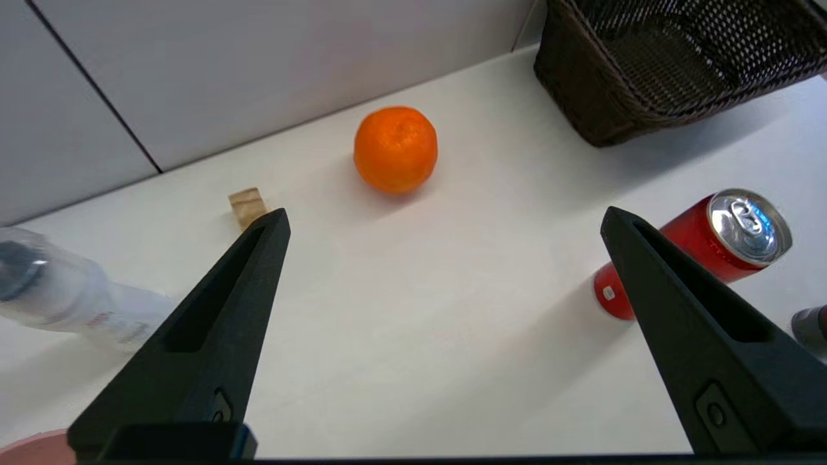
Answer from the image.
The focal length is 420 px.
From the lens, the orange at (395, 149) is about 34.4 centimetres away.
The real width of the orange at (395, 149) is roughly 7.2 centimetres.
